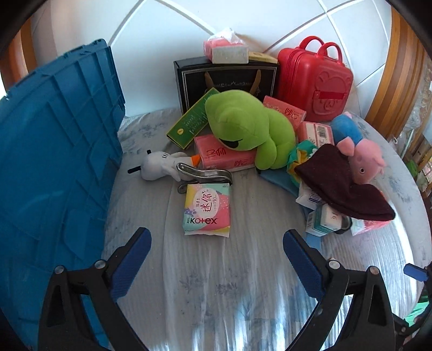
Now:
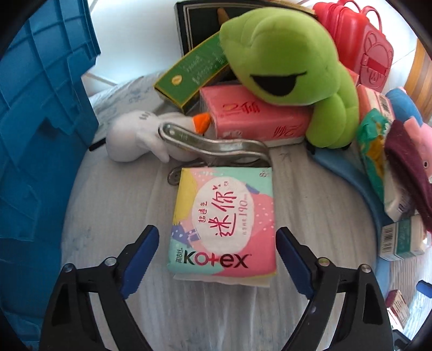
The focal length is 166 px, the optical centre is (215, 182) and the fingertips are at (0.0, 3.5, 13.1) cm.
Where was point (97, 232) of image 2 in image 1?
[135, 221]
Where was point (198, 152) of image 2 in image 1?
[194, 177]
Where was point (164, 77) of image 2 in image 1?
[172, 129]
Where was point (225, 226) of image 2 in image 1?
[207, 207]
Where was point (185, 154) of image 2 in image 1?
[188, 177]
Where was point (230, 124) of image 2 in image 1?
[210, 161]
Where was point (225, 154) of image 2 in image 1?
[207, 177]
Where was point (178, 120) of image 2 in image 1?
[184, 159]
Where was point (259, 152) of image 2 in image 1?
[225, 176]
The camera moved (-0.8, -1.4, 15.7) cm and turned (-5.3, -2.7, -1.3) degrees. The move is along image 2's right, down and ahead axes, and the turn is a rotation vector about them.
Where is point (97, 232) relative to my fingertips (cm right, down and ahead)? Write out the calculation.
In image 1: (135, 221)
Lens distortion: too large to triangulate
Estimated depth ≈ 14.7 cm
Right of the camera ≈ -13.4 cm
Down from the camera ≈ 5.6 cm
Offset = (right, down, depth) - fingertips = (-13.4, 5.6, 14.7) - (0.0, 3.5, 13.1) = (-13.4, 2.1, 1.6) cm
Would the fingertips close on that exact spot? no
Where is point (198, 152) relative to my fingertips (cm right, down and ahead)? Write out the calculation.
In image 1: (194, 177)
Lens distortion: small
Corrected for the turn = (194, 177) rotated by (5.3, 2.7, 1.3) degrees = (202, 161)
Disparity in y = 161 - 152 = 9 px, too small to triangulate
Estimated depth ≈ 13.6 cm
Right of the camera = (x - centre x) · depth / focal length = (198 - 215) · 13.6 / 166 = -1.4 cm
Down from the camera = (y - centre y) · depth / focal length = (152 - 182) · 13.6 / 166 = -2.5 cm
Offset = (right, down, depth) - fingertips = (-1.4, -2.5, 13.6) - (0.0, 3.5, 13.1) = (-1.4, -6.0, 0.5) cm
Would the fingertips close on that exact spot? no
